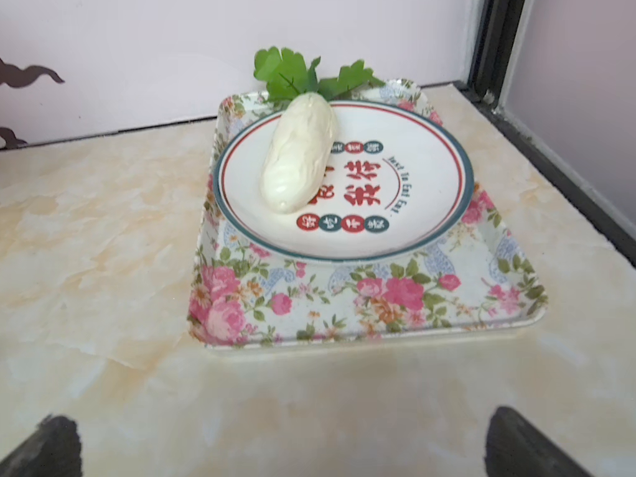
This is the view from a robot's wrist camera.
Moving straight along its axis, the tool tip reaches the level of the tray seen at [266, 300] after 15.9 cm.
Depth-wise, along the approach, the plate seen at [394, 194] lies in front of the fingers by 23.7 cm.
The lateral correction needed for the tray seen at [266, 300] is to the left.
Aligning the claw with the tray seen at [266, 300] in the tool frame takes 1.3 cm left and 9.2 cm down.
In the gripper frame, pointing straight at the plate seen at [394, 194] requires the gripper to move down.
